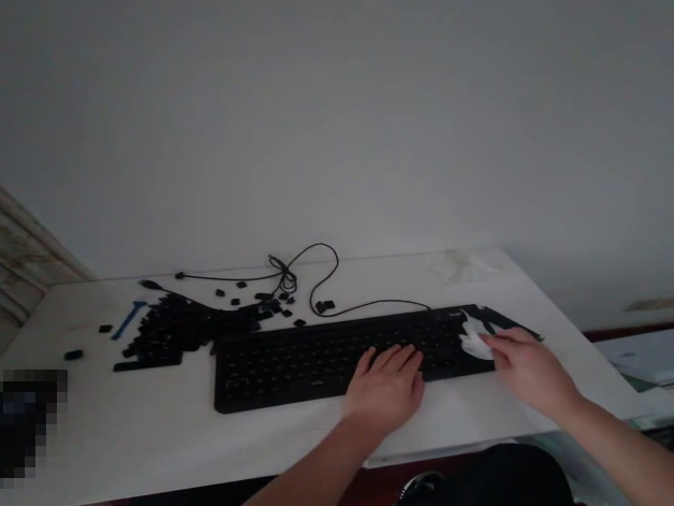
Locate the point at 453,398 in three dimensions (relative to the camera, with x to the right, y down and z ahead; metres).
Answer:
(0.155, 0.256, 0.407)

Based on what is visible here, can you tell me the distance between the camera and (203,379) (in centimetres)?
44.0

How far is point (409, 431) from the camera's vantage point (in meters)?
0.395

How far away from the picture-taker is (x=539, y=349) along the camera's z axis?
0.365 metres

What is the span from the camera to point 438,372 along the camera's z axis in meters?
0.447

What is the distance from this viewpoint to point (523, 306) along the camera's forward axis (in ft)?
1.783

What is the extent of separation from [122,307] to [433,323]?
0.518 meters

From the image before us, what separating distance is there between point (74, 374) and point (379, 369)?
1.415ft

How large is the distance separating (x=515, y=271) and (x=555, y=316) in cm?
12.7

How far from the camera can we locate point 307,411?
392mm

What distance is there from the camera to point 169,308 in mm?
563

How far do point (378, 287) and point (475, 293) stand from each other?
0.170 metres

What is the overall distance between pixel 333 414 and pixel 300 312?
0.221m

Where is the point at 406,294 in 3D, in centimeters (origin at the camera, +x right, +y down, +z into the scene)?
(12.2, 9.7, 57.5)

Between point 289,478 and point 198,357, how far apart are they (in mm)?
266

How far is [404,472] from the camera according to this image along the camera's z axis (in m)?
0.924

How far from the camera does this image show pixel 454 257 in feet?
2.119

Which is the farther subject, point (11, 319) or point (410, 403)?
point (11, 319)

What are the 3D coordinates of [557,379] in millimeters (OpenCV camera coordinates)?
(245, 185, 339)
